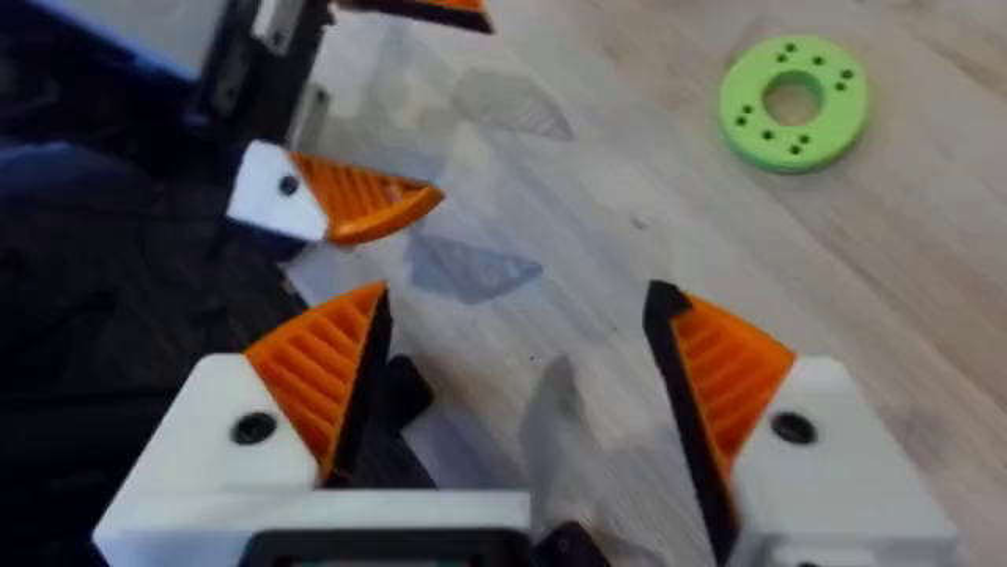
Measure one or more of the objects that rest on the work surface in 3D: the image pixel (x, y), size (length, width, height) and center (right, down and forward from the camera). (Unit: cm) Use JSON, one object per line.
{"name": "green plastic ring", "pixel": [839, 82], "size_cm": [8.9, 8.6, 2.0], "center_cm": [18.8, -11.5, 37.4]}

